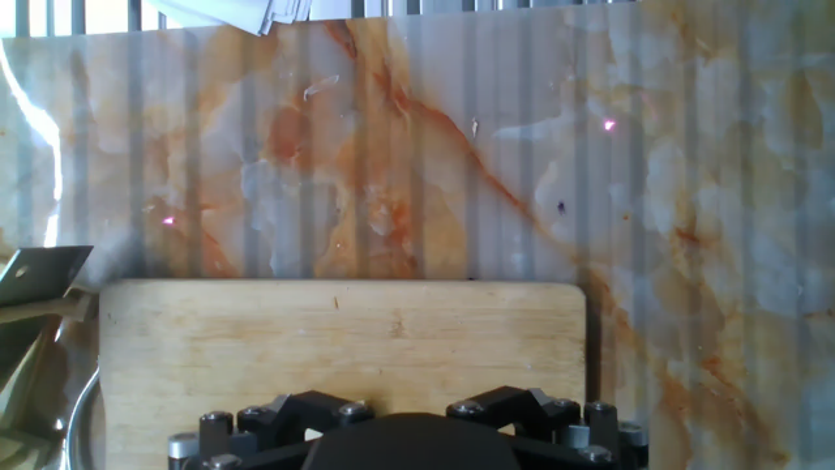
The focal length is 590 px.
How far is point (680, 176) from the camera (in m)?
0.43
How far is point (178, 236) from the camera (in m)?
0.42
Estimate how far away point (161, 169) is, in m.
0.42
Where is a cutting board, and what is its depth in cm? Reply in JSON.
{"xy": [405, 345], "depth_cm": 41.1}
